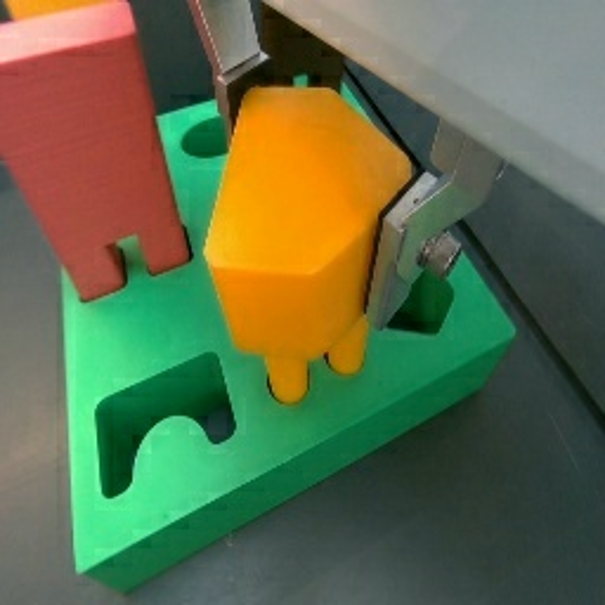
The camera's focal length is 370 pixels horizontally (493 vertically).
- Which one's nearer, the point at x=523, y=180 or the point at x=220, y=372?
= point at x=220, y=372
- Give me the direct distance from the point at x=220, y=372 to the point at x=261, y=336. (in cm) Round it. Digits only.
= 8
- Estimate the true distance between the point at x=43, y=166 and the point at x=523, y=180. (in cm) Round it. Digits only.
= 30
